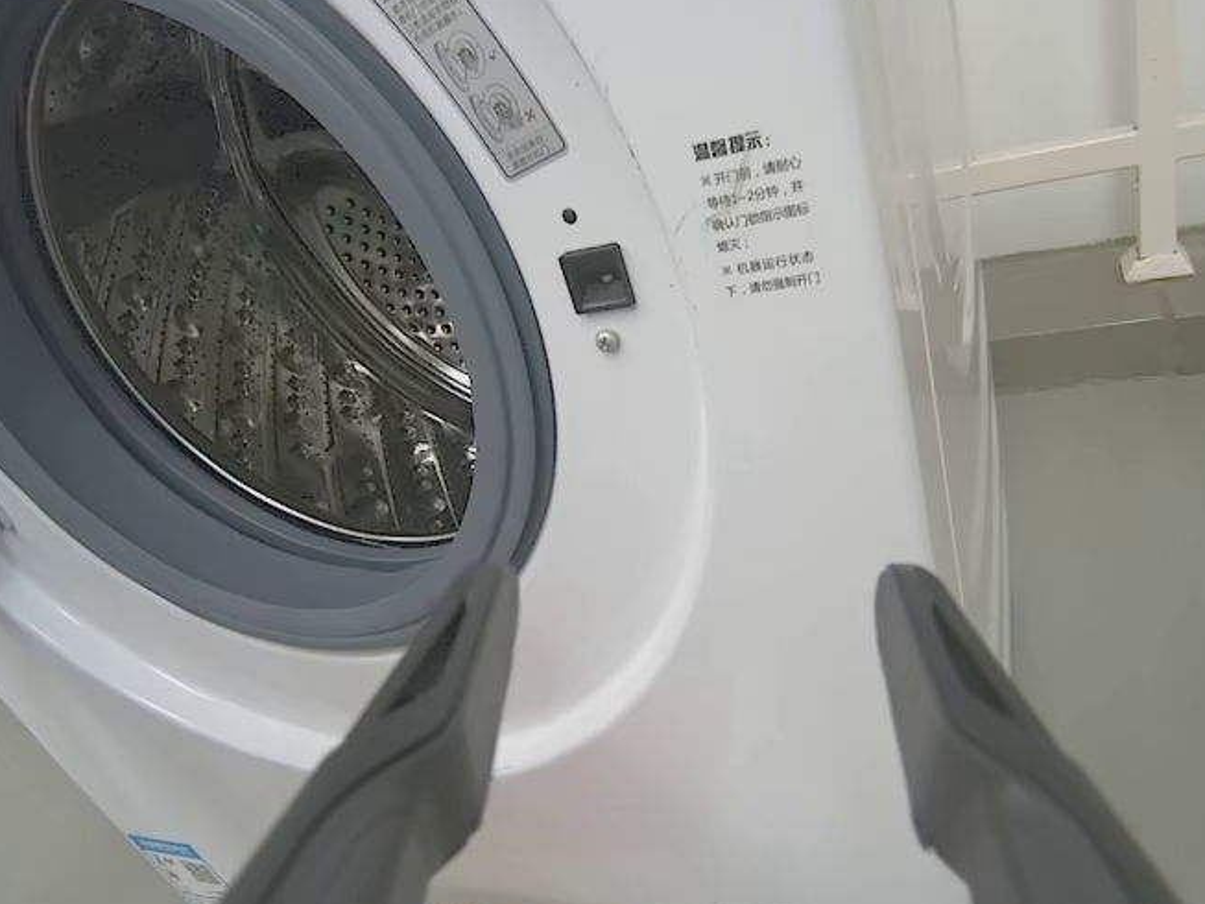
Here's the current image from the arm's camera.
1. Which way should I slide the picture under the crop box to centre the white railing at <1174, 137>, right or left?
left
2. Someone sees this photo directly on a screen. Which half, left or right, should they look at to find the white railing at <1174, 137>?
right
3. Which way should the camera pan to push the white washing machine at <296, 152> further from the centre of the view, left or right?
right
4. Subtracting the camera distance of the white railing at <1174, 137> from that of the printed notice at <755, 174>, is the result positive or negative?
negative
